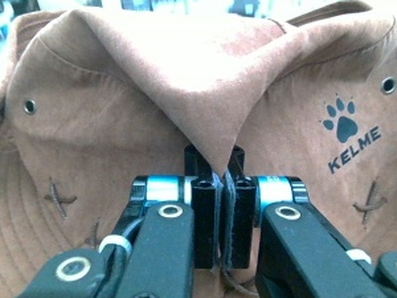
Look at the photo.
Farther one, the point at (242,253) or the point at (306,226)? The point at (242,253).
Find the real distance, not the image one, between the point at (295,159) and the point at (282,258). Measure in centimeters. About 10.1 cm.
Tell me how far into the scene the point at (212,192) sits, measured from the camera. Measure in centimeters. About 8.4 cm.
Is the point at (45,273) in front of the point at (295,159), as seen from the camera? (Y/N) Y.
